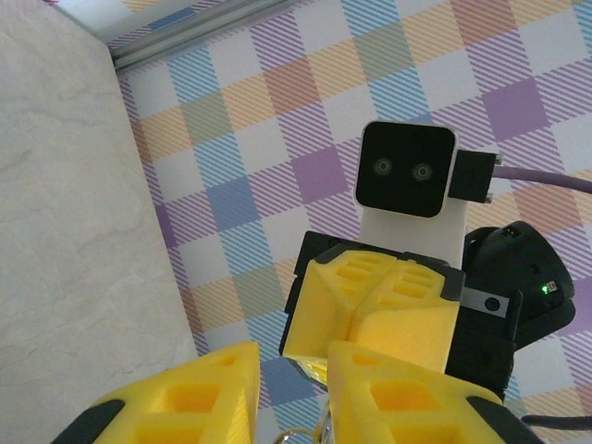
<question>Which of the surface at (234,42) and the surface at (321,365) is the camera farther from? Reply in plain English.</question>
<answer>The surface at (234,42), by depth.</answer>
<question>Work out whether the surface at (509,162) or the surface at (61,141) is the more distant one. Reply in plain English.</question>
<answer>The surface at (509,162) lies farther out.</answer>
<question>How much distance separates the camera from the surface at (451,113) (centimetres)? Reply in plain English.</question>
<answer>Depth: 63.6cm.</answer>
